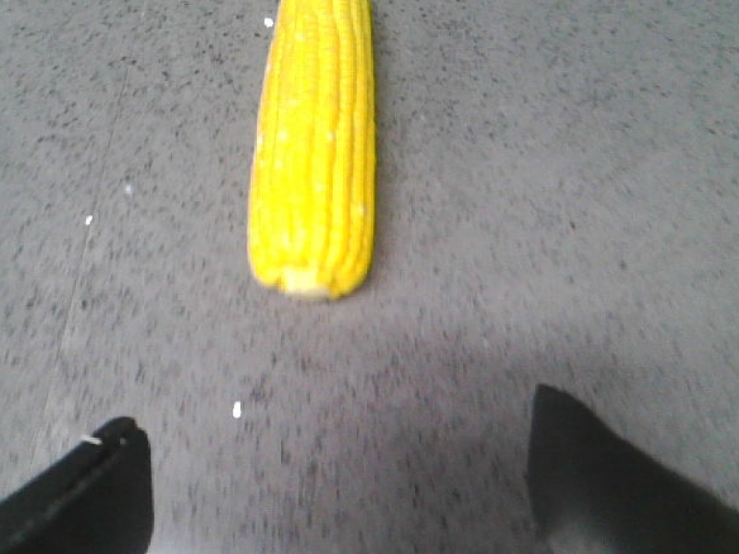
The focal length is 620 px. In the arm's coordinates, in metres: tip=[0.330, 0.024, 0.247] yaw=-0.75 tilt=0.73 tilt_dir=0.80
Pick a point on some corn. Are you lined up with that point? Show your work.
Corn: pixel (313, 187)
Spot straight below the gripper: (342, 498)
Offset right in the image ≈ -0.008 m
Offset up in the image ≈ 0.110 m
Image right, in the arm's axes = (cos(yaw), sin(yaw)) = (cos(-0.75), sin(-0.75)) = (0.732, -0.682)
Image up, in the arm's axes = (-sin(yaw), cos(yaw)) = (0.682, 0.732)
Move = offset right × image right + offset up × image up = -0.008 × (0.732, -0.682) + 0.110 × (0.682, 0.732) = (0.069, 0.086) m
Target = tip + move = (0.330, 0.024) + (0.069, 0.086) = (0.399, 0.110) m
Distance to move = √(0.069² + 0.086²) = 0.110 m
Lined up (within 0.02 m)? 0.110 ≥ 0.02, so no
